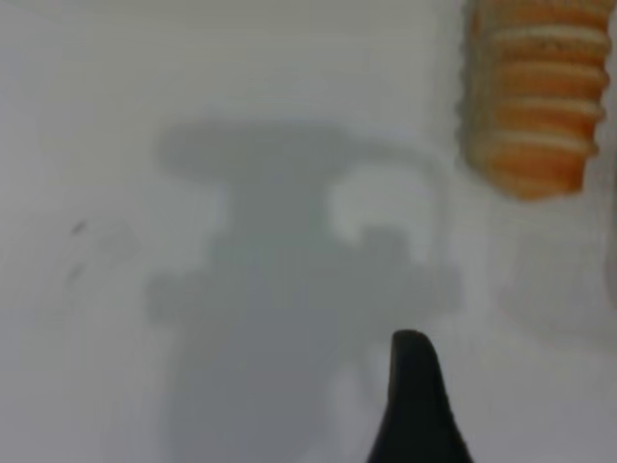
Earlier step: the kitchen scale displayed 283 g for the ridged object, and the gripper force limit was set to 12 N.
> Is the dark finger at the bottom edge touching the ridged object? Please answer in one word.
No
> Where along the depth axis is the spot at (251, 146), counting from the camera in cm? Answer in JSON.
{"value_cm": 29.7}
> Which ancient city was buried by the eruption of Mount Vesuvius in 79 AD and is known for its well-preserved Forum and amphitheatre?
Pompeii
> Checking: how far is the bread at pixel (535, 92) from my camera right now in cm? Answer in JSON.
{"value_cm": 26.6}
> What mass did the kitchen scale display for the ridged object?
283 g
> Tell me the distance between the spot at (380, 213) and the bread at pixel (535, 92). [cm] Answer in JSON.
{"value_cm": 9.1}
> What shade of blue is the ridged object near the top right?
It is orange-brown, not blue.
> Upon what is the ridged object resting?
On a pale, flat surface
